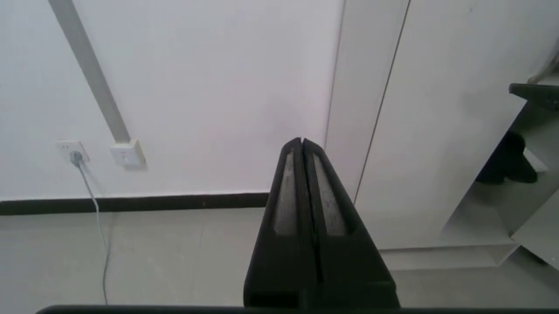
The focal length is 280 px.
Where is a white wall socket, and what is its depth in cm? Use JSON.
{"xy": [127, 153], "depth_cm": 57.5}
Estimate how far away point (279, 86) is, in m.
0.528
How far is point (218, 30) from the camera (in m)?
0.461
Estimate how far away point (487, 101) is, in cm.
34.1
